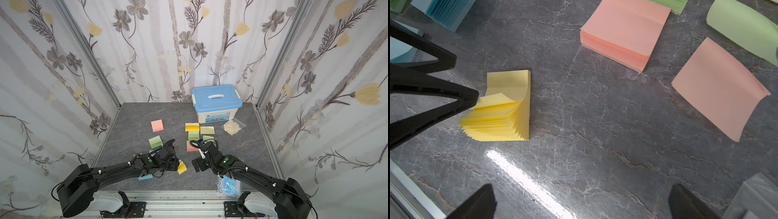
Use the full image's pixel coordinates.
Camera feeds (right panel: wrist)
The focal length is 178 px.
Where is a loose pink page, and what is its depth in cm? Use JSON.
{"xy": [718, 86], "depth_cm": 18.5}
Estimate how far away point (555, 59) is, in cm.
22.4
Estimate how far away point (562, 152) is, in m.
0.199
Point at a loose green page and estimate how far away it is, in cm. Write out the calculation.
Location: (743, 29)
Opposite edges: (741, 46), (760, 13)
Size in the image = sqrt((760 - 741)^2 + (46 - 13)^2) = 38 px
True size ≈ 4.0 cm
Depth = focal length * true size / size in the image = 178 * 4.0 / 38 = 18.7 cm
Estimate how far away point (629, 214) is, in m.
0.177
